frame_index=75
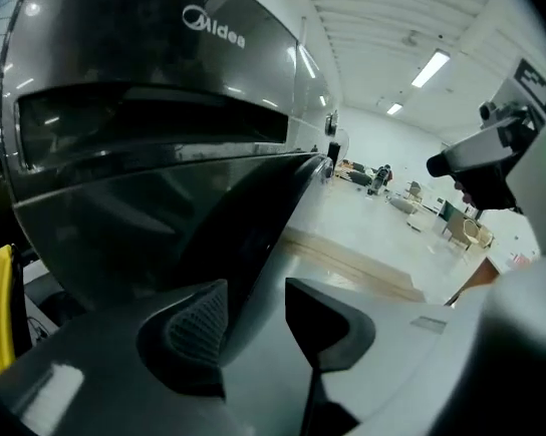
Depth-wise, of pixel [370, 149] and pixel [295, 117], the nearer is pixel [295, 117].
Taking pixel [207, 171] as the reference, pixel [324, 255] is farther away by 126.9 centimeters.
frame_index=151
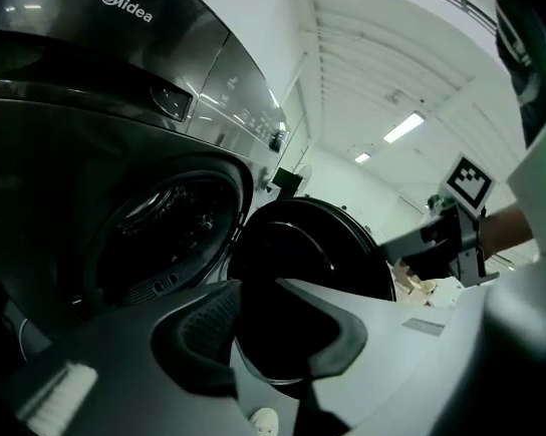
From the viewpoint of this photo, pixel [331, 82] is 207.8 centimeters away.
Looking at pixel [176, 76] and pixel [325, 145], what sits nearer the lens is pixel [176, 76].
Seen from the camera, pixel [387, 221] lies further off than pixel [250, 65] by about 538.4 centimeters.
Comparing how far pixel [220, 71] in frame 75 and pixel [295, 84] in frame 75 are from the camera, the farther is pixel [295, 84] in frame 75.
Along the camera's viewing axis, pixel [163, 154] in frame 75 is 6.4 centimeters out.
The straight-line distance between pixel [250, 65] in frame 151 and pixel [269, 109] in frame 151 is 10.7 centimeters.
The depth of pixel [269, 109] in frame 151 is 25.1 centimeters.
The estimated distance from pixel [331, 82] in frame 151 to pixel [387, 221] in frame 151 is 563.2 centimeters.
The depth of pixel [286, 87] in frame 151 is 161.2 centimeters.
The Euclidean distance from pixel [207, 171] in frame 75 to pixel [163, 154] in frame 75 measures 3.2 centimeters.
